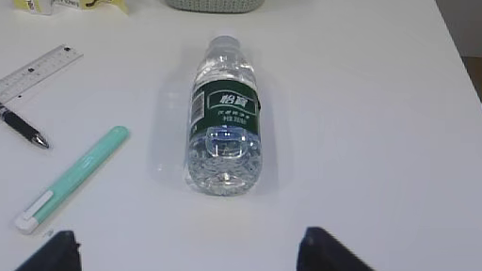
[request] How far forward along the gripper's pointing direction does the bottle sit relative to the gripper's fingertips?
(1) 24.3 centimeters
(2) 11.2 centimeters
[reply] (1) 24.3 centimeters
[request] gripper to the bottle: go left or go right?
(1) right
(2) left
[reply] (1) right
